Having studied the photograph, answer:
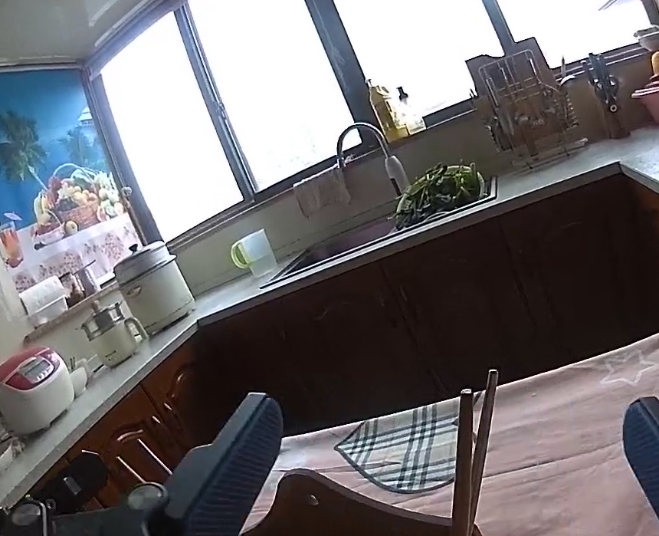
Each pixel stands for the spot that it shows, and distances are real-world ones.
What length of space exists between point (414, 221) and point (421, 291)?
25.1 cm

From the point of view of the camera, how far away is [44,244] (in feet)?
6.15

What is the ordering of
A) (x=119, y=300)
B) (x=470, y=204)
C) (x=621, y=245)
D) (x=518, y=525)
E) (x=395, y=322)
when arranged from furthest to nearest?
(x=119, y=300) > (x=395, y=322) > (x=470, y=204) > (x=621, y=245) > (x=518, y=525)

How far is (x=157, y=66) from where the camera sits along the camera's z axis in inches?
88.32

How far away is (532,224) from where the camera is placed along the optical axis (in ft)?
3.76

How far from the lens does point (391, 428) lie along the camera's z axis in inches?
21.14

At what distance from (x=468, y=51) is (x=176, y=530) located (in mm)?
1994

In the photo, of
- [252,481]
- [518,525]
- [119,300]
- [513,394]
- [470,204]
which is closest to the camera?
[252,481]

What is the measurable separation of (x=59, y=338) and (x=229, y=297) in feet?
2.41

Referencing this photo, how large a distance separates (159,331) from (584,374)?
161.8 cm

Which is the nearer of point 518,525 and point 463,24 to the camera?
point 518,525

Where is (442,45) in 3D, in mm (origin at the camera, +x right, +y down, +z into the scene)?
(428, -926, 1771)

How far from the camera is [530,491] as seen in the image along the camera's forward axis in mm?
334

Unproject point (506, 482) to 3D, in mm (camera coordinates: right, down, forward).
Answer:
(145, 188, 359)

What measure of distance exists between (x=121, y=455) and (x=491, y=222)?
120.6 cm

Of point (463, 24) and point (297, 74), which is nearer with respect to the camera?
point (463, 24)

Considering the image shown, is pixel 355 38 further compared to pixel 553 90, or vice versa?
pixel 355 38

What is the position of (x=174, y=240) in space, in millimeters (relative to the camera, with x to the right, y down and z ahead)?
(-827, -141, 2404)

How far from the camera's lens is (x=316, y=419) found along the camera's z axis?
62.44 inches

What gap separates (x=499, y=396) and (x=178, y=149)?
2.24 meters

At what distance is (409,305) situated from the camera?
134.2cm

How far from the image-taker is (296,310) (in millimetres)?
1468

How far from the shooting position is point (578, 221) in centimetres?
110.0
